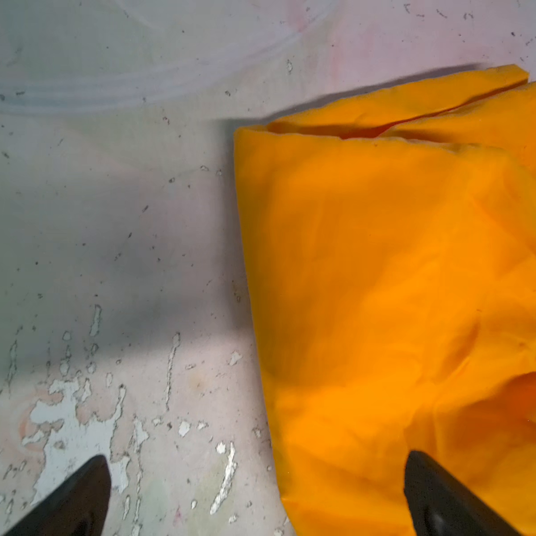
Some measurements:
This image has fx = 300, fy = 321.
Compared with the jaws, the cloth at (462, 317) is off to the right.
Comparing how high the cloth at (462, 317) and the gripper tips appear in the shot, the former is higher.
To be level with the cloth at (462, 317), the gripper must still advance 85 millimeters.
